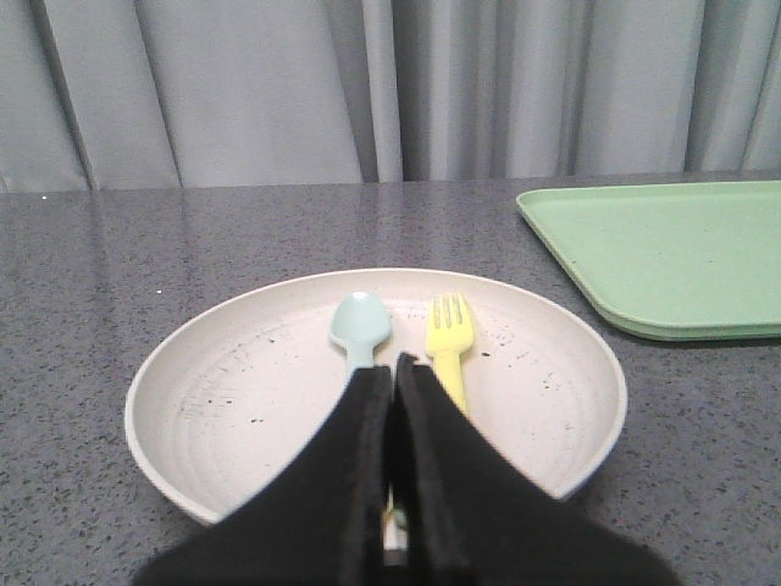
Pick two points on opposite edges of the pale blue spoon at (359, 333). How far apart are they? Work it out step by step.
Physical span ≈ 3.4 cm
Edges: (333, 343), (391, 322)
Span in the image = √((391 − 333)² + (343 − 322)²) = 62 px
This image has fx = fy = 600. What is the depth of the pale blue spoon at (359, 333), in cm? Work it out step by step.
Depth = focal length × physical span / span in the image = 600 × 3.4 / 62 = 32.9 cm
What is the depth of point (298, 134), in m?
0.62
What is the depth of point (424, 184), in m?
0.64
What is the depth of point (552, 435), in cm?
24.4
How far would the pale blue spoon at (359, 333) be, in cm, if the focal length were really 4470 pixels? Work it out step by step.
Depth = focal length × physical span / span in the image = 4470 × 3.4 / 62 = 245.1 cm
